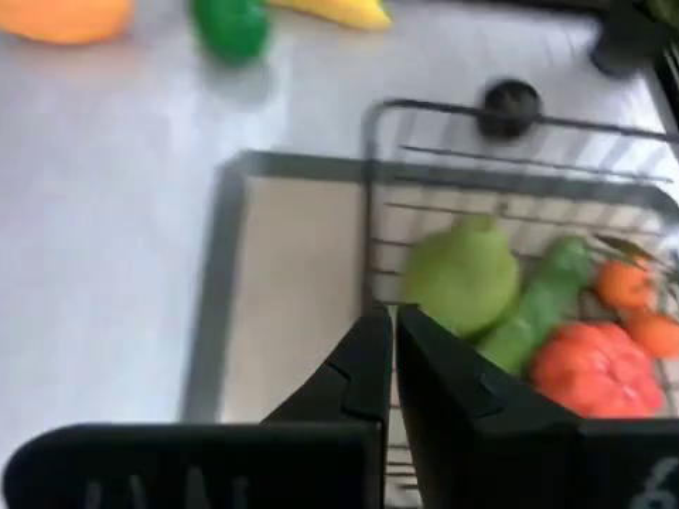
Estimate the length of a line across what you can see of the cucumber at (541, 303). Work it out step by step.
True size ≈ 3.6 cm
Endpoints: (523, 290), (563, 320)
Apparent size = sqrt((563 - 523)^2 + (320 - 290)^2) = 50 px
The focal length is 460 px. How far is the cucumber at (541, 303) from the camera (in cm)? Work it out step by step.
Depth = focal length * true size / apparent size = 460 * 3.6 / 50 = 33.1 cm
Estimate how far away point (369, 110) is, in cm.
43.0
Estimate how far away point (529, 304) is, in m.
0.32
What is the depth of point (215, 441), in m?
0.03
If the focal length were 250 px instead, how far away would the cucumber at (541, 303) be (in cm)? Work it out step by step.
Depth = focal length * true size / apparent size = 250 * 3.6 / 50 = 18.0 cm
